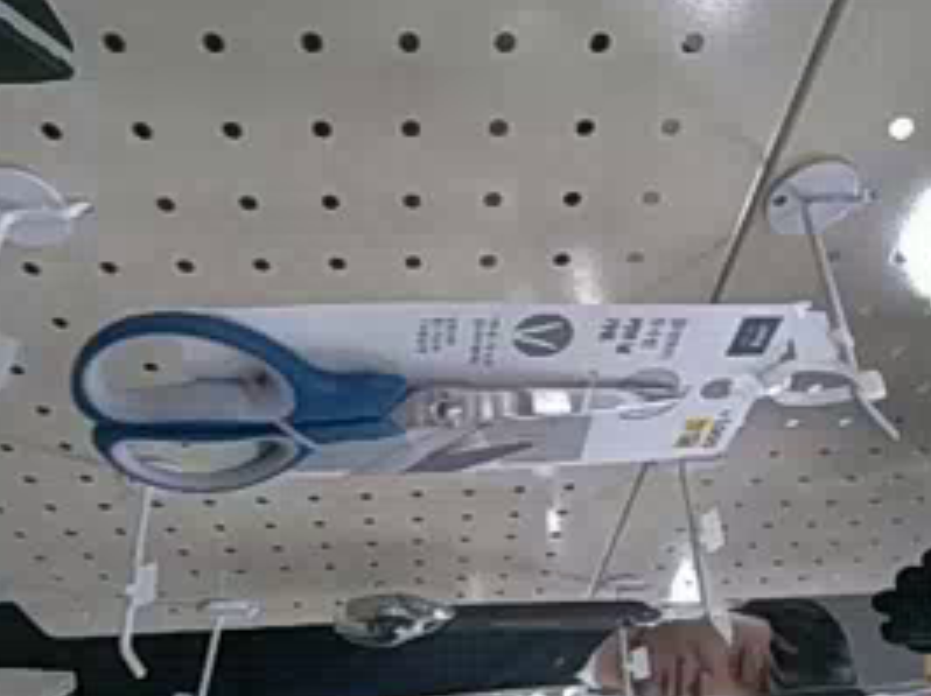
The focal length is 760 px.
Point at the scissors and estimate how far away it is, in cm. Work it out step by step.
Position in the image: (208, 435)
Edge pixels: (78, 402), (673, 402)
Size in pixels = 673 − 78 = 595 px
Actual size ≈ 17.2 cm
Depth = focal length × actual size / size in pixels = 760 × 17.2 / 595 = 22.0 cm
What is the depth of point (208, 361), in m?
0.206
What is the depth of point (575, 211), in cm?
28.0
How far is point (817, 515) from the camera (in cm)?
48.2
